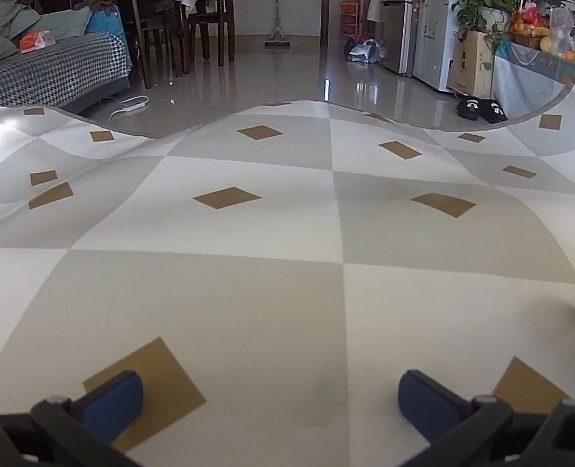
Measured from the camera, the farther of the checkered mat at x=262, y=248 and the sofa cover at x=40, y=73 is the sofa cover.
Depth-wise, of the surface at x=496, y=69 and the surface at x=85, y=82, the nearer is the surface at x=85, y=82.
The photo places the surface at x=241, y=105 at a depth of 1.7 m.
